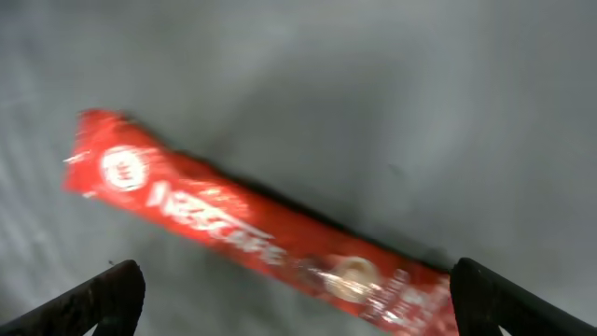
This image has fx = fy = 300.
| forward gripper travel left to the round white emblem | 1.9 centimetres |
| sideways alignment to the round white emblem | Left 5.7 centimetres |
| Camera frame vertical offset sign from the gripper axis for the round white emblem | Up |
